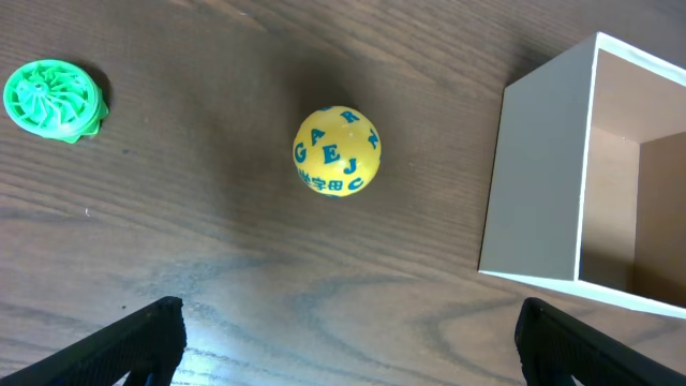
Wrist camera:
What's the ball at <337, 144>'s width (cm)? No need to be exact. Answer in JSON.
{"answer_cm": 6}
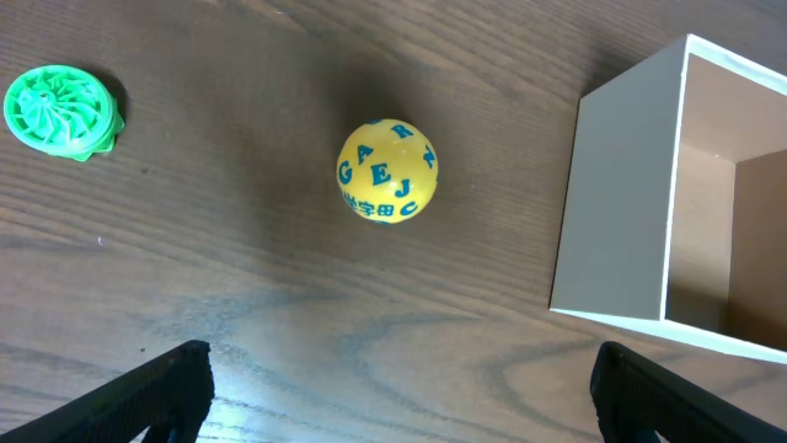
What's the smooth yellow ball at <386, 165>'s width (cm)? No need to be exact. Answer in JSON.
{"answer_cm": 6}
